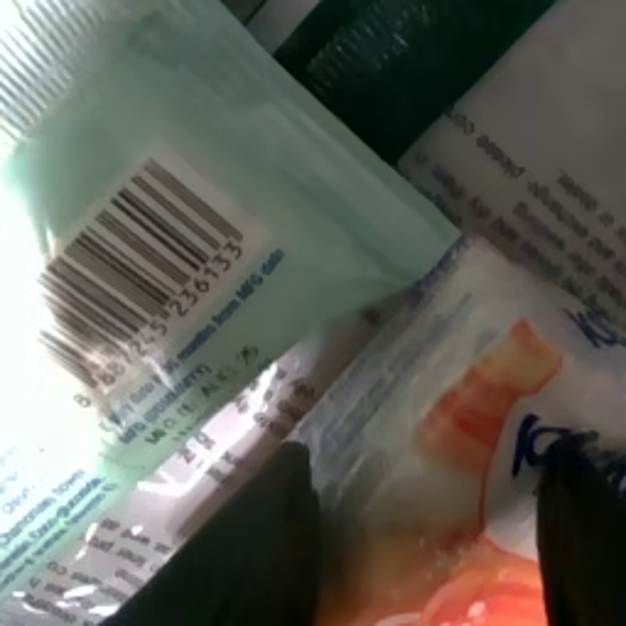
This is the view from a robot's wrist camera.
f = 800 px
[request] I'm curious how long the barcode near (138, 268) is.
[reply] roughly 2.3 cm
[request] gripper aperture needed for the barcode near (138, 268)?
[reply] roughly 1.3 cm
